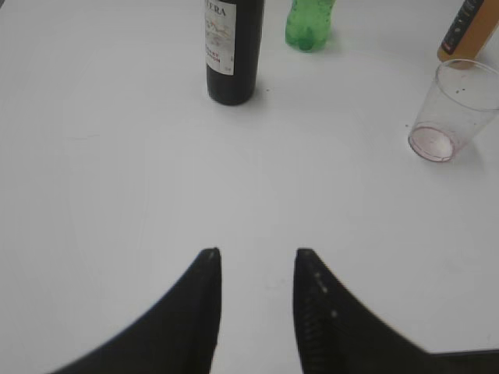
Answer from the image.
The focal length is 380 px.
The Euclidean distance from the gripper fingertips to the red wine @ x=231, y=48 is 32 cm.
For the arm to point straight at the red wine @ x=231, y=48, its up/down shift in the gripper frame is 6 cm up.
